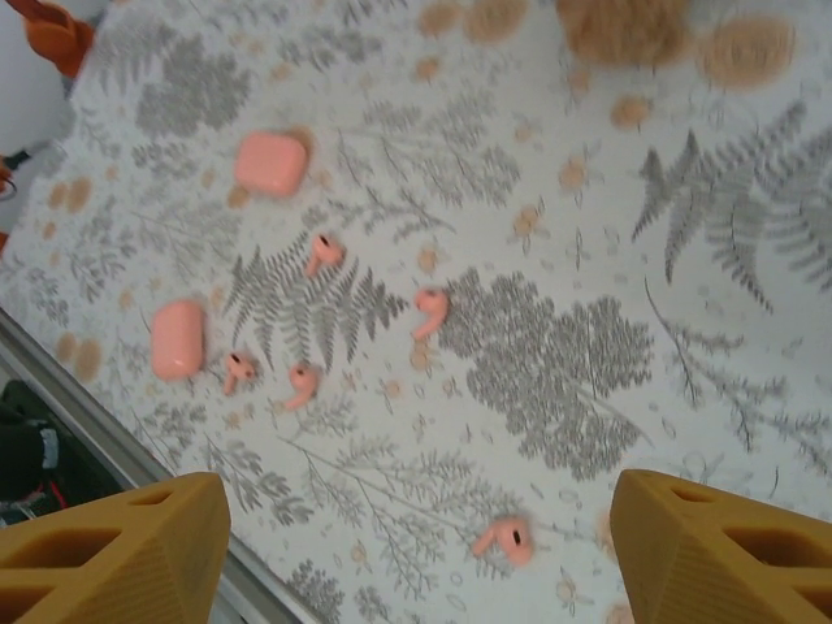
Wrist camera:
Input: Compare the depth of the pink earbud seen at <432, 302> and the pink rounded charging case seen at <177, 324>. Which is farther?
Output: the pink rounded charging case
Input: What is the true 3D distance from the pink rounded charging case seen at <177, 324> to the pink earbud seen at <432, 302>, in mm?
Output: about 211 millimetres
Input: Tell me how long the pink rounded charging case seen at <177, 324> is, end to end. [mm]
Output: about 60 millimetres
